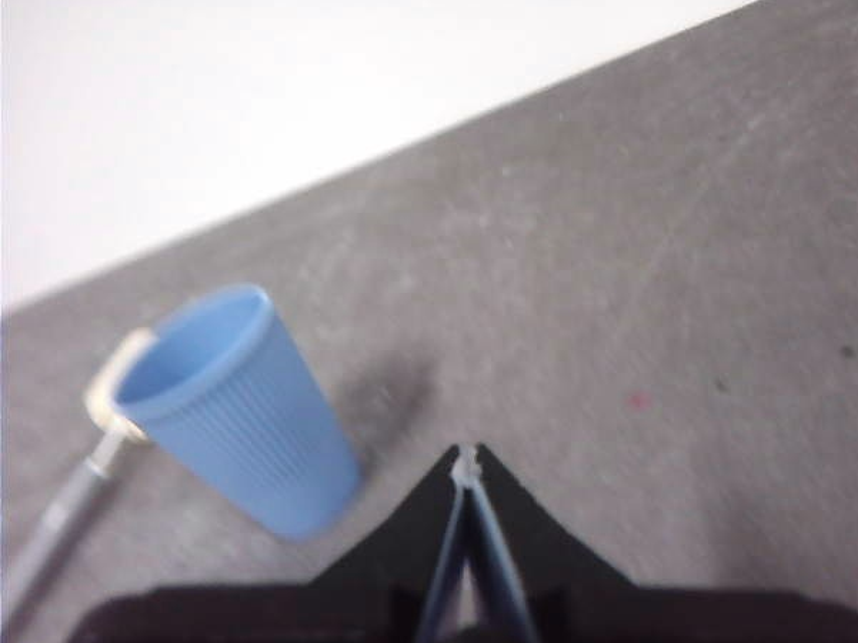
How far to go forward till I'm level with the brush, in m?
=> 0.235
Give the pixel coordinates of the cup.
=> <244, 410>
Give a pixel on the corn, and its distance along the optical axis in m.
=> no corn visible
